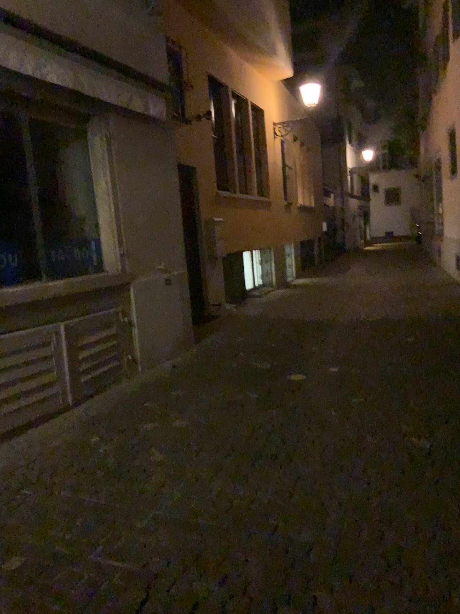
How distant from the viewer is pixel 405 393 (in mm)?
4293

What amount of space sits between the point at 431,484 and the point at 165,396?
2.45 meters

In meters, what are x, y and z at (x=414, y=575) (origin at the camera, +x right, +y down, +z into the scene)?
(0.80, 1.19, 2.20)

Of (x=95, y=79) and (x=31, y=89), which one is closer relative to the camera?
(x=31, y=89)

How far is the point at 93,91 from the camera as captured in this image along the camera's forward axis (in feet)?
15.0

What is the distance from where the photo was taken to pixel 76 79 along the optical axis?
14.3 feet

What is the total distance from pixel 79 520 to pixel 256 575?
1028 mm

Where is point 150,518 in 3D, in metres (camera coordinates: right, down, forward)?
(-0.42, 1.16, 2.72)

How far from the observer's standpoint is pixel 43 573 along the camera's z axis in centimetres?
231

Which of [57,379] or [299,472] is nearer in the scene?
[299,472]

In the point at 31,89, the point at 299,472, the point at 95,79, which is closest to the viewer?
the point at 299,472

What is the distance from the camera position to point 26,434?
3.85 m

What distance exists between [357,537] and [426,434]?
131 centimetres

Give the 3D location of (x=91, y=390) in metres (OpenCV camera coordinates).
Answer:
(-1.29, 0.85, 4.77)

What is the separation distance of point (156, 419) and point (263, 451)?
1037mm

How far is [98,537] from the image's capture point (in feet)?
8.40

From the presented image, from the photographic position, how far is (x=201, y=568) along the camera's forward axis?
7.58 feet

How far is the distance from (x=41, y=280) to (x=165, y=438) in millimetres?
1801

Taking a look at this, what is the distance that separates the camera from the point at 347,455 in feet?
10.9

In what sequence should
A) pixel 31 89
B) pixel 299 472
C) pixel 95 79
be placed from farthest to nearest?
pixel 95 79 → pixel 31 89 → pixel 299 472

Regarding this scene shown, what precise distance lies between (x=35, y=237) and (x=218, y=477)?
2647mm

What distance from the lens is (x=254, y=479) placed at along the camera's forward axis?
10.1 ft
